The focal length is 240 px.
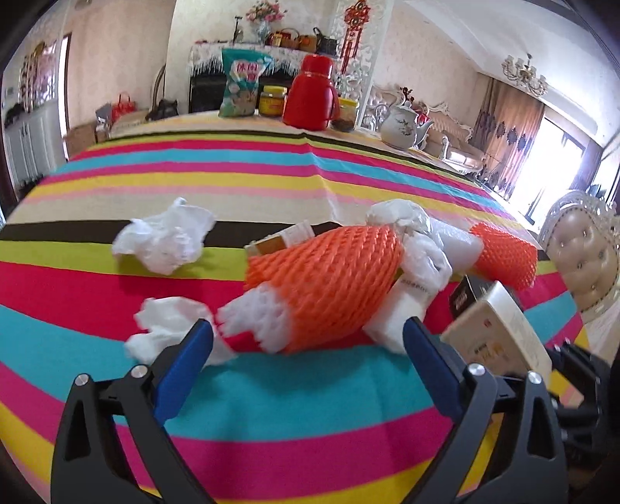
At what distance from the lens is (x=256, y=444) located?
0.108m

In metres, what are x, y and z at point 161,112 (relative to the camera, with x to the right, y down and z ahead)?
(-1.344, -1.297, 1.585)

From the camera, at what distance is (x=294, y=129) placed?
0.592 m

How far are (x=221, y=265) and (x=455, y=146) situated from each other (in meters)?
4.754

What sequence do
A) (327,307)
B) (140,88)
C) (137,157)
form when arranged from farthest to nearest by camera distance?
(140,88) > (137,157) > (327,307)

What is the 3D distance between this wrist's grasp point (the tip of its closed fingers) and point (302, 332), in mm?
9

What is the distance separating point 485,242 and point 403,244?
0.161m

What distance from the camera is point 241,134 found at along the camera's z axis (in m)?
0.501

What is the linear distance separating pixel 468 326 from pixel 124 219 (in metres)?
0.359

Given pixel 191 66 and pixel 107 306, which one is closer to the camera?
pixel 107 306

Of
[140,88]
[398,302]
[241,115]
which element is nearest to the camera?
[398,302]

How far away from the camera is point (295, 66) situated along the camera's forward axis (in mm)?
1860

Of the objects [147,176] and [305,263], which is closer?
[305,263]

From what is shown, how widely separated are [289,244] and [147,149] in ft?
1.452

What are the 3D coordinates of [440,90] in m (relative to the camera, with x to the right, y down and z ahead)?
(2.331, -2.917, 3.028)

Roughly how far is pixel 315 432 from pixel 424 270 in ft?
0.478

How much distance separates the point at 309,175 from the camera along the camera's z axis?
37.8 cm

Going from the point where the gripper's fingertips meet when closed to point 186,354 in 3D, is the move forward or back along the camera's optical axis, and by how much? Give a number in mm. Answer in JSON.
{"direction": "back", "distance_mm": 48}

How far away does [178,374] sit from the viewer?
0.243ft

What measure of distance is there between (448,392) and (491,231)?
29.1cm

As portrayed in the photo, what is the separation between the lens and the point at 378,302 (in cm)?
15.7

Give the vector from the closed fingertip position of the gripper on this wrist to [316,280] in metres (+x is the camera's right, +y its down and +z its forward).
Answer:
(0.004, -0.021, 0.003)

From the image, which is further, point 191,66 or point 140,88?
point 140,88

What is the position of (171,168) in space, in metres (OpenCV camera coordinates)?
(-0.227, -0.142, 0.329)

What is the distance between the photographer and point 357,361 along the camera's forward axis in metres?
0.164

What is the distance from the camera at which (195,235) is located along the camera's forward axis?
0.605ft

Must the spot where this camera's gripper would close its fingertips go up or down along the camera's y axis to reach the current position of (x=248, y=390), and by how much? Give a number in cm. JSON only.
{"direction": "down", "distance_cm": 5.4}
